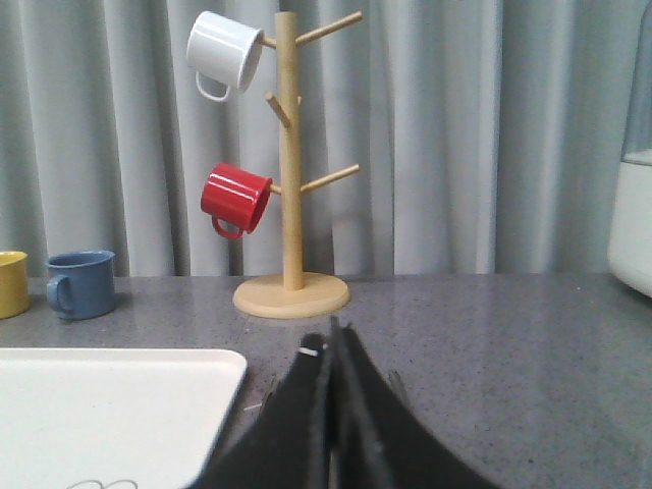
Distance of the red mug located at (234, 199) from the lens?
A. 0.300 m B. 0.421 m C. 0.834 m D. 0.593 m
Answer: D.
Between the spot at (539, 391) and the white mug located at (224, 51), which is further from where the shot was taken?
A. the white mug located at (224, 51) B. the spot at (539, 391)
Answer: A.
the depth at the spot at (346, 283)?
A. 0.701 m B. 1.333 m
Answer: A.
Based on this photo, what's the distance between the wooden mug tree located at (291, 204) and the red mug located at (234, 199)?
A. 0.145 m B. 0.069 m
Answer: B.
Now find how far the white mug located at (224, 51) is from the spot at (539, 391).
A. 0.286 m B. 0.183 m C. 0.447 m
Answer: C.
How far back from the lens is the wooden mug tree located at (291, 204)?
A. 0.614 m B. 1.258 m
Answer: A.
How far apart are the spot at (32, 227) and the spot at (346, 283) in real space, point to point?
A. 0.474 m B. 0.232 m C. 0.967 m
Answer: A.
